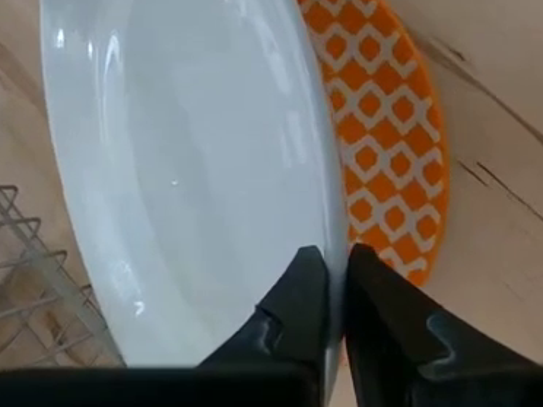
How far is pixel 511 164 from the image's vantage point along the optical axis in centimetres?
19.0

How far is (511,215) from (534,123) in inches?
1.51

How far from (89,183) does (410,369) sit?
0.193m

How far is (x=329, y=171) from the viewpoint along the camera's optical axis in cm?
9.5

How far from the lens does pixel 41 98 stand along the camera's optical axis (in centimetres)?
30.9

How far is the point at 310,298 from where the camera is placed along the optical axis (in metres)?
0.079

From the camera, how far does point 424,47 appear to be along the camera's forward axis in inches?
7.81

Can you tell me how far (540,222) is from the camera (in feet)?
0.619

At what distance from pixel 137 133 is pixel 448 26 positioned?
13.7cm

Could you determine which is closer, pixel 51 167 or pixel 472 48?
pixel 472 48

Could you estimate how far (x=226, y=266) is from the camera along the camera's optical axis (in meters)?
0.176

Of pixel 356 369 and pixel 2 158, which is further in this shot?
pixel 2 158

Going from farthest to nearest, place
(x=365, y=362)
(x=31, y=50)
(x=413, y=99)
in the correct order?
(x=31, y=50), (x=413, y=99), (x=365, y=362)

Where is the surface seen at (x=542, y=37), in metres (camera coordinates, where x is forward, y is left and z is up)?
(0.178, -0.105, 0.064)

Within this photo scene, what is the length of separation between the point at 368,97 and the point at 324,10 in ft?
0.136

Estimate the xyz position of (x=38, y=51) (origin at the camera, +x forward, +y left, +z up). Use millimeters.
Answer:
(304, 148, 97)

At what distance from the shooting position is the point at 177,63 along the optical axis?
173 millimetres

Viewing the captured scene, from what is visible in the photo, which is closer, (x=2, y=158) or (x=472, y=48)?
(x=472, y=48)

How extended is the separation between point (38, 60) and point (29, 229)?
115 millimetres

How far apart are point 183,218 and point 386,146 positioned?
0.294 feet

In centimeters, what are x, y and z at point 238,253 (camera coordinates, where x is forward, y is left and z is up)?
(17.0, 1.1, -1.8)

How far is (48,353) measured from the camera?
13.21 inches

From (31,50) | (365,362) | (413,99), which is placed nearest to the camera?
(365,362)
